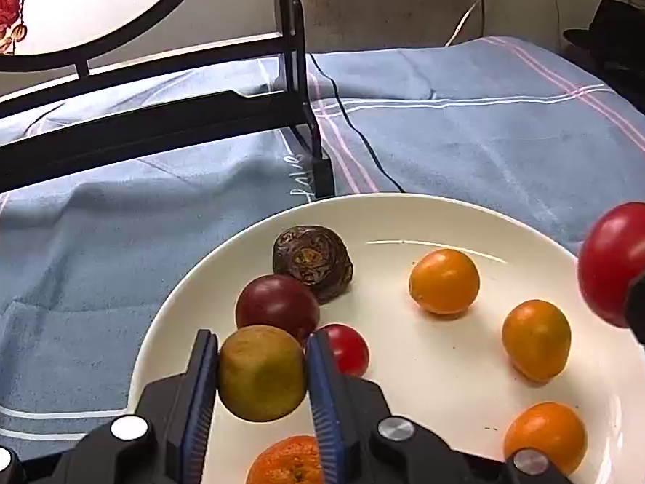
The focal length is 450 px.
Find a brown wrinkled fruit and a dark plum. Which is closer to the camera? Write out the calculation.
Brown wrinkled fruit: pixel (312, 252), depth ≈ 24.6 cm
Dark plum: pixel (276, 302), depth ≈ 21.1 cm
Compare the depths: 21.1 < 24.6
Closer: dark plum
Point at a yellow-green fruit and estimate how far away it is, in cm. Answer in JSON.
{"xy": [260, 373], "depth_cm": 11.2}
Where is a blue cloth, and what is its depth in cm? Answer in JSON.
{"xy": [12, 324], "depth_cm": 25.4}
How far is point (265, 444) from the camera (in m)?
0.191
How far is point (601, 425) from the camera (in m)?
0.158
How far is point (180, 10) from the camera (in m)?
0.928
